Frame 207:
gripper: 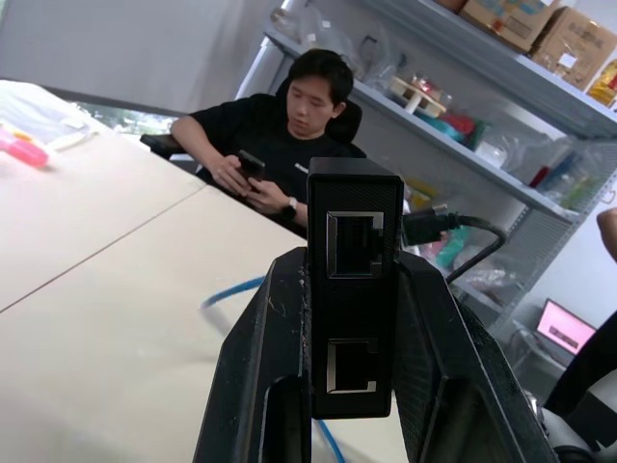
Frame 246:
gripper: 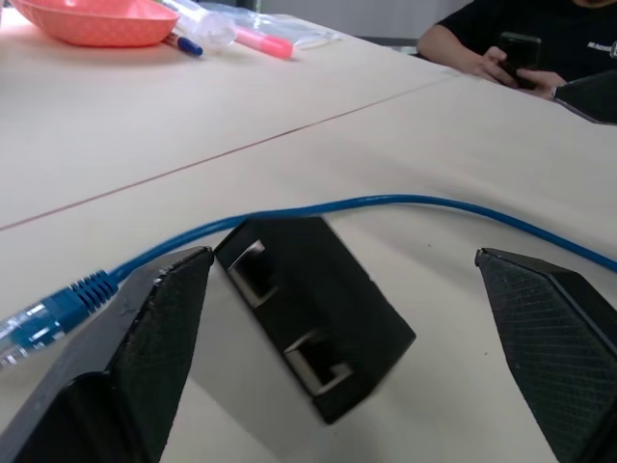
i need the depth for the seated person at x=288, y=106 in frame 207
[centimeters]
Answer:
114.0
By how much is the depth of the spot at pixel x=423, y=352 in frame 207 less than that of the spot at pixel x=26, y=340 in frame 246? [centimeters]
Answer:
4.9
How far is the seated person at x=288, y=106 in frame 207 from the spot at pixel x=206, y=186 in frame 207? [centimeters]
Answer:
54.3
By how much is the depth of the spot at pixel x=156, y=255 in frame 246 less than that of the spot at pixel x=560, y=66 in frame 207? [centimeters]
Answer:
106.4
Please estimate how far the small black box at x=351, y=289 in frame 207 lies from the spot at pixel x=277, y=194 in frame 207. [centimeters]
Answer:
90.7
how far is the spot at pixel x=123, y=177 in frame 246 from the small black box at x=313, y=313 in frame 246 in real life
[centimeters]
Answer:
15.0
